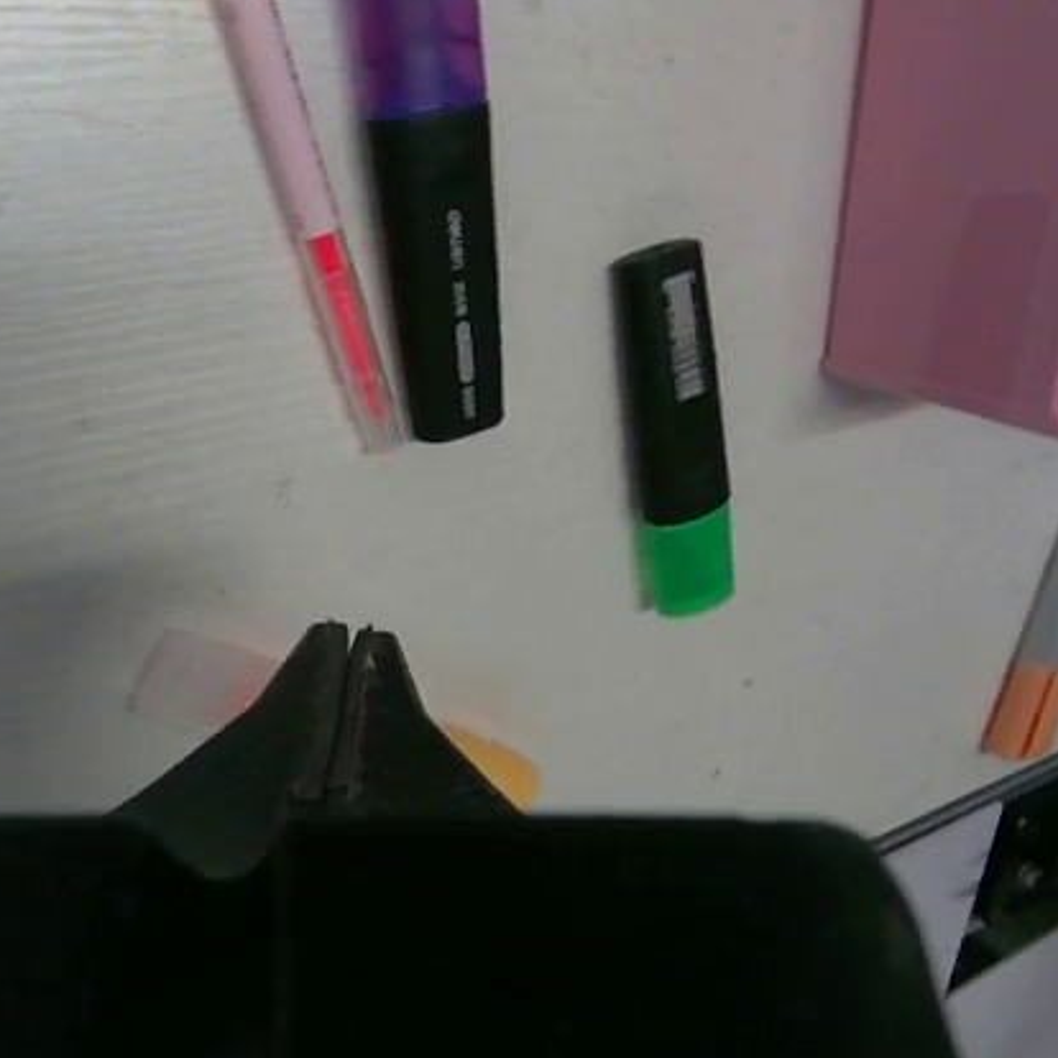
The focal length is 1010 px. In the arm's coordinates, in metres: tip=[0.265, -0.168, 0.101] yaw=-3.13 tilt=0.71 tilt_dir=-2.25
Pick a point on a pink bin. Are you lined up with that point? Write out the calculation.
Pink bin: pixel (1031, 279)
Where the gripper would land if lowered straight down: (174, 491)
Offset right in the image ≈ 0.192 m
Offset up in the image ≈ 0.043 m
Image right, in the arm's axes = (cos(yaw), sin(yaw)) = (cos(-3.13), sin(-3.13)) = (-1.000, -0.012)
Image up, in the arm's axes = (-sin(yaw), cos(yaw)) = (0.012, -1.000)
Move = offset right · image right + offset up · image up = 0.192 · (-1.000, -0.012) + 0.043 · (0.012, -1.000) = (-0.191, -0.045) m
Goal = tip + move = (0.265, -0.168) + (-0.191, -0.045) = (0.074, -0.213) m
Distance to move = √((-0.191)² + (-0.045)²) = 0.196 m
Lined up (within 0.02 m)? 0.196 ≥ 0.02, so no
